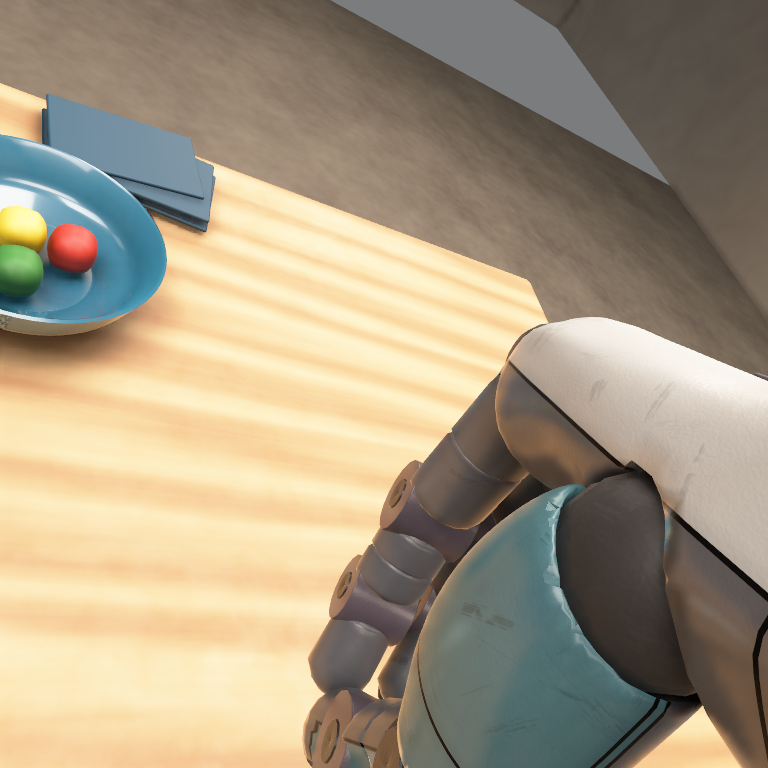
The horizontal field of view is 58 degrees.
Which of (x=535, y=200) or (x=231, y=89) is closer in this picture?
(x=231, y=89)

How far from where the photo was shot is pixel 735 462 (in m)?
0.084

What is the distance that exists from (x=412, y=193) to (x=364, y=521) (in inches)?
90.54

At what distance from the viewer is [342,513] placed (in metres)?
0.516

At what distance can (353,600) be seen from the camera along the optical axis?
190 millimetres

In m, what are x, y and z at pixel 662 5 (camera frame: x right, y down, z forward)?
(2.138, -2.906, 5.342)

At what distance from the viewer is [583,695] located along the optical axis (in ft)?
0.300

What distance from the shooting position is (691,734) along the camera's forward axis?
567mm

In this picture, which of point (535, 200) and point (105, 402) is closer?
point (105, 402)

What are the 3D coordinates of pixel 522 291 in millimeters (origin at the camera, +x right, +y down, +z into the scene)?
(180, -120, 904)

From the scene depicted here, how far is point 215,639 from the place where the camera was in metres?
0.407

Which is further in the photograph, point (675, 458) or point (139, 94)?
point (139, 94)

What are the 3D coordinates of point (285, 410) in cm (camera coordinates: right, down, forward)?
(-7.8, 2.1, 54.9)

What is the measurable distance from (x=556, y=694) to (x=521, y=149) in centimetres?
387.7

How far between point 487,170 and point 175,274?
9.439 ft

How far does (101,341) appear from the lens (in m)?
0.496

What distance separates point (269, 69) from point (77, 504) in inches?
102.53

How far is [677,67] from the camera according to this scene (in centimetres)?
509.8

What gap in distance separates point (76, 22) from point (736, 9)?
4.496 metres

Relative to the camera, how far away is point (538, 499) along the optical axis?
0.106 metres

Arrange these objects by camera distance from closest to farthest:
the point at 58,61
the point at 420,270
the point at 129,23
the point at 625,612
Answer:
the point at 625,612 → the point at 420,270 → the point at 58,61 → the point at 129,23

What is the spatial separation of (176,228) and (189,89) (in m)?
1.894

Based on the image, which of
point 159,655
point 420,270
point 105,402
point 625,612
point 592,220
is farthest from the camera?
point 592,220
